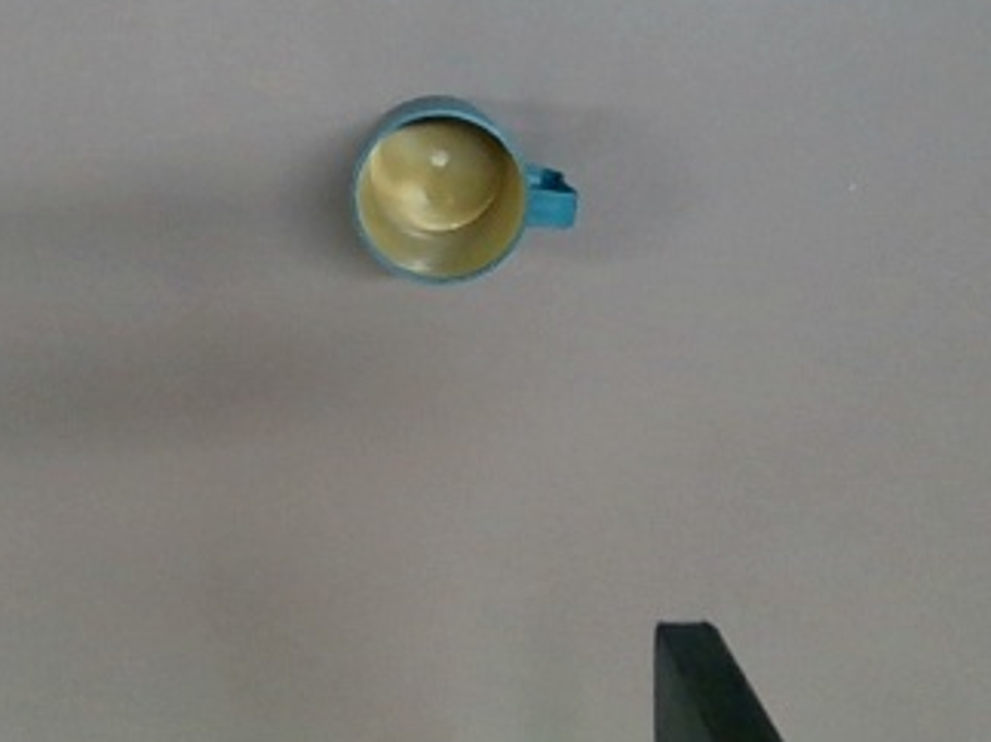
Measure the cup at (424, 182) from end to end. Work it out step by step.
Actual size ~ 9.7 cm
Endpoints: (370, 139), (512, 252)
Size in the image = sqrt((512 - 370)**2 + (252 - 139)**2) = 181 px
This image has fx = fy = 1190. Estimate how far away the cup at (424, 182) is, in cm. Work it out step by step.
Distance = focal length * actual size / size in the image = 1190 * 9.7 / 181 = 63.8 cm
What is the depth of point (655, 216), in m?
0.641
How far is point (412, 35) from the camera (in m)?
0.628
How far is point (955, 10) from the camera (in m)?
0.612
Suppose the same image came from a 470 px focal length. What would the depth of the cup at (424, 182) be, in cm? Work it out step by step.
Distance = focal length * actual size / size in the image = 470 * 9.7 / 181 = 25.2 cm
